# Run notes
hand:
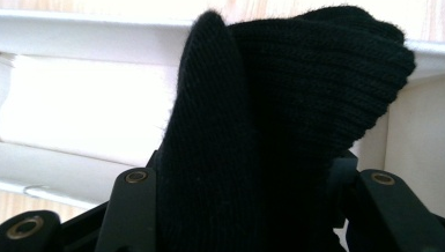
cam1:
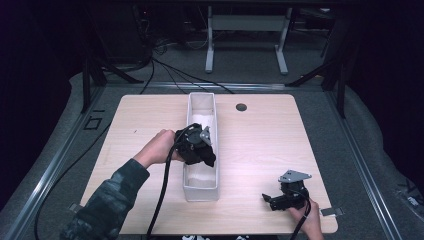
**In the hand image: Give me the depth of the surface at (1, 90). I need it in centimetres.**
26.5

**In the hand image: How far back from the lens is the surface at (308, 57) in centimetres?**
6.2

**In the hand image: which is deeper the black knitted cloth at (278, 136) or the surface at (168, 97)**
surface at (168, 97)

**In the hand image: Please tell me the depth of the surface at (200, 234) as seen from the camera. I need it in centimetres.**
5.8

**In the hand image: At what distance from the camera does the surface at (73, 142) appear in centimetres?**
24.6

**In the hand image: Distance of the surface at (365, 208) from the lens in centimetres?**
7.1

